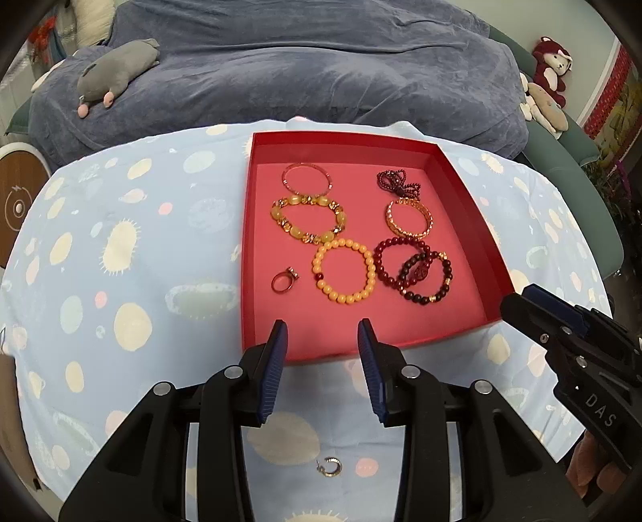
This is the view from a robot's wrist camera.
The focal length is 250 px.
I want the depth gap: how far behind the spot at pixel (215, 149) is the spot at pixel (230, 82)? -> About 10.8in.
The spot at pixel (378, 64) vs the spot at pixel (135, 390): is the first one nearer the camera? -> No.
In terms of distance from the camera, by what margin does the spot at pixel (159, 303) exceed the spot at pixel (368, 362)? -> About 3.6in.
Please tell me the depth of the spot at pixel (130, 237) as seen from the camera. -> About 8.5in.
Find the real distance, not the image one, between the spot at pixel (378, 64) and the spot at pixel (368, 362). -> About 41.7in.
